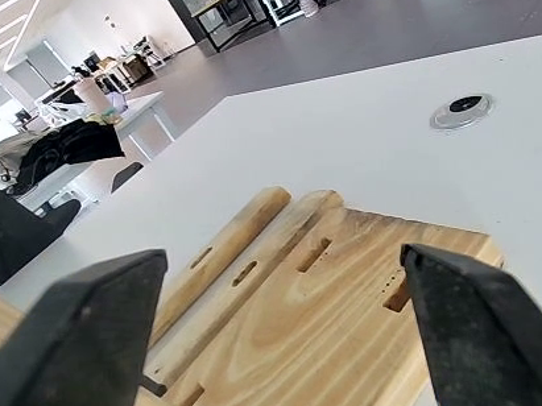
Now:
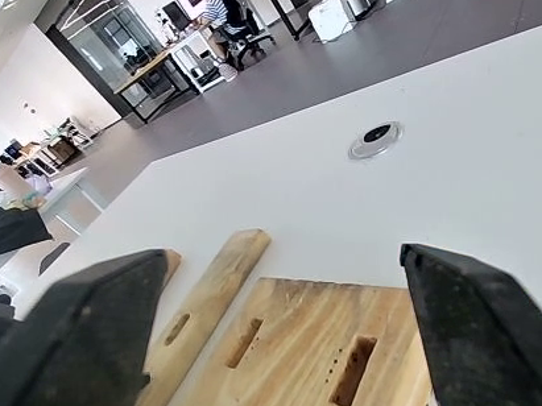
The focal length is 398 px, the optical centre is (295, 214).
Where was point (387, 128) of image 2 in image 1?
[477, 100]
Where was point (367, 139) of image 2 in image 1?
[453, 108]
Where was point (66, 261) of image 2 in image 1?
[137, 179]
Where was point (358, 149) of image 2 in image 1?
[441, 118]
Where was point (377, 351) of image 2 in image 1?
hidden
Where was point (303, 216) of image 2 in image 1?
[372, 180]
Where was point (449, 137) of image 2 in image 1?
out of view
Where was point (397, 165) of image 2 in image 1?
[482, 143]
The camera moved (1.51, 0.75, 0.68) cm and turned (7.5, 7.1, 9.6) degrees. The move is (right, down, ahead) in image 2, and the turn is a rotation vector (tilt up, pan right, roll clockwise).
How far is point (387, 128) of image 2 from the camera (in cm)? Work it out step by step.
Same point in image 1: (477, 100)
Lens distortion: small
With the camera's turn undone = (477, 100) rotated by (-7.5, -7.1, -9.6) degrees = (400, 136)
Disparity in x = 400 - 387 = 13 px
Pixels from centre = 400 - 295 = 105 px
Depth = (focal length · move right - pixels from centre · move ahead) / disparity = (398 · 1.51 - 105 · 0.68) / 13 = (600.98 - 71.4) / 13 = 529.58 / 13 = 40.7 cm
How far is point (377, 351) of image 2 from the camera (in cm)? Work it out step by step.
Same point in image 1: hidden, so can't triangulate
Depth by eye ≈ 19.0 cm
